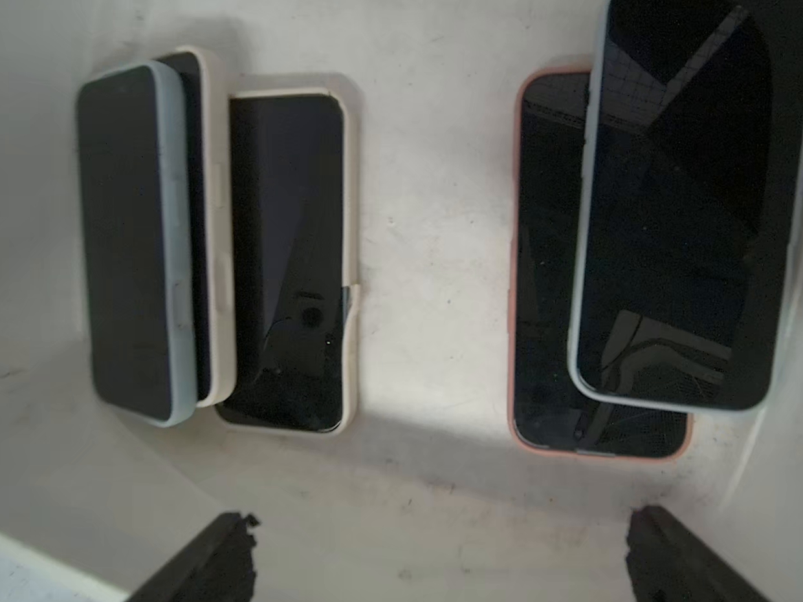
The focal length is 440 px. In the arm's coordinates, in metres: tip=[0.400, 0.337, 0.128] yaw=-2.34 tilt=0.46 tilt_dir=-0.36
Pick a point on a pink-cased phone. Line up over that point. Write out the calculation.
Pink-cased phone: pixel (546, 256)
Going straight down, the gripper lands at: (483, 397)
Error right in the image ≈ 0.026 m
Error up in the image ≈ 0.060 m
Image right, in the arm's axes = (cos(yaw), sin(yaw)) = (cos(-2.34), sin(-2.34)) = (-0.696, -0.718)
Image up, in the arm's axes = (-sin(yaw), cos(yaw)) = (0.718, -0.696)
Move = error right * image right + error up * image up = 0.026 * (-0.696, -0.718) + 0.060 * (0.718, -0.696) = (0.025, -0.060) m
Target = tip + move = (0.400, 0.337) + (0.025, -0.060) = (0.425, 0.277) m
Distance to move = sqrt(0.025^2 + (-0.060)^2) = 0.065 m
Lined up before the move (within 0.02 m)? 0.065 >= 0.02, so no
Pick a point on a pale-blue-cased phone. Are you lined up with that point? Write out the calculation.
Pale-blue-cased phone: pixel (698, 188)
Going straight down, the gripper lands at: (483, 397)
Error right in the image ≈ 0.081 m
Error up in the image ≈ 0.084 m
Image right, in the arm's axes = (cos(yaw), sin(yaw)) = (cos(-2.34), sin(-2.34)) = (-0.696, -0.718)
Image up, in the arm's axes = (-sin(yaw), cos(yaw)) = (0.718, -0.696)
Move = error right * image right + error up * image up = 0.081 * (-0.696, -0.718) + 0.084 * (0.718, -0.696) = (0.004, -0.117) m
Target = tip + move = (0.400, 0.337) + (0.004, -0.117) = (0.404, 0.220) m
Distance to move = sqrt(0.004^2 + (-0.117)^2) = 0.117 m
Lined up (within 0.02 m)? 0.117 >= 0.02, so no
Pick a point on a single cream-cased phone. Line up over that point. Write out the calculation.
Single cream-cased phone: pixel (286, 256)
Going straight down, the gripper lands at: (483, 397)
Error right in the image ≈ -0.089 m
Error up in the image ≈ 0.059 m
Image right, in the arm's axes = (cos(yaw), sin(yaw)) = (cos(-2.34), sin(-2.34)) = (-0.696, -0.718)
Image up, in the arm's axes = (-sin(yaw), cos(yaw)) = (0.718, -0.696)
Move = error right * image right + error up * image up = -0.089 * (-0.696, -0.718) + 0.059 * (0.718, -0.696) = (0.104, 0.023) m
Target = tip + move = (0.400, 0.337) + (0.104, 0.023) = (0.504, 0.360) m
Distance to move = sqrt(0.104^2 + 0.023^2) = 0.107 m
Lined up before the move (within 0.02 m)? 0.107 >= 0.02, so no
